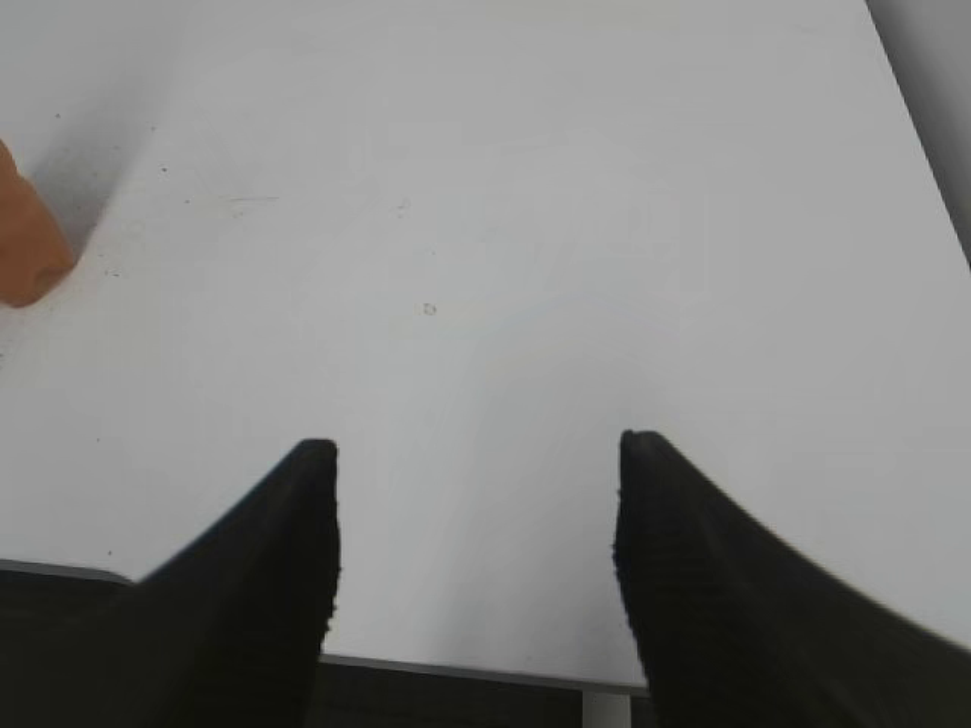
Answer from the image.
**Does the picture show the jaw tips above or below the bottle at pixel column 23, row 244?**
below

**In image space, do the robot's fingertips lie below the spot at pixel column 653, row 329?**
yes

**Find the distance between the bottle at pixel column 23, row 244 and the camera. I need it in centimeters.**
37.3 cm

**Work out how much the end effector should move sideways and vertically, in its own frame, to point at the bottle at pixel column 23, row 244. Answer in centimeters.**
left: 22.2 cm, down: 3.9 cm

